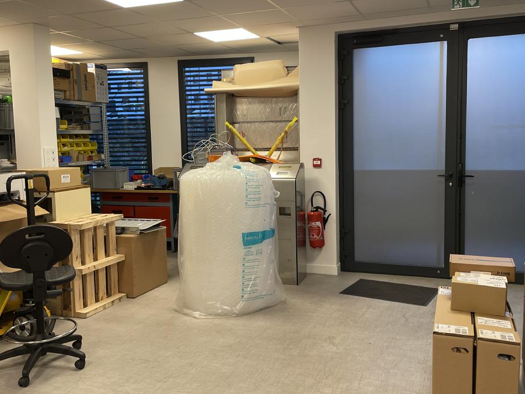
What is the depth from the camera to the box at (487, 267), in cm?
321.6
